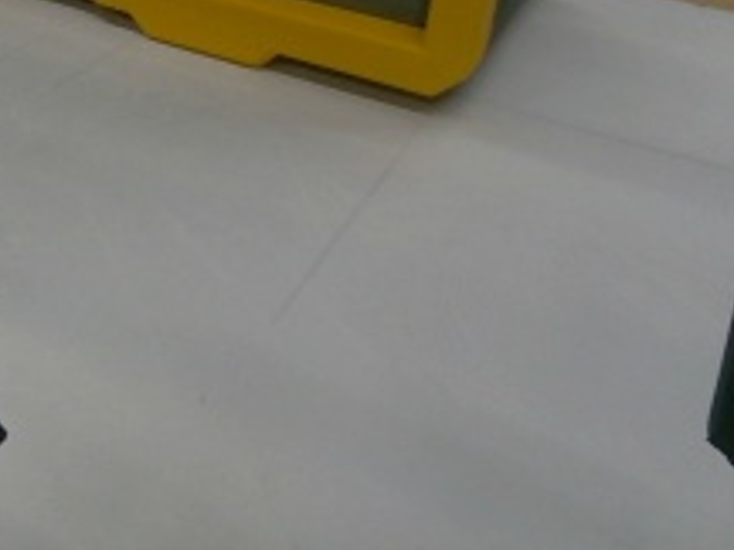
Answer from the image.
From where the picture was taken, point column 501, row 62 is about 30 centimetres away.
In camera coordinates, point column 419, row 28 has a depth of 25 centimetres.
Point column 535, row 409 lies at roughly 17 centimetres from the camera.
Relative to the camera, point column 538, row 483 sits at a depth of 15 centimetres.
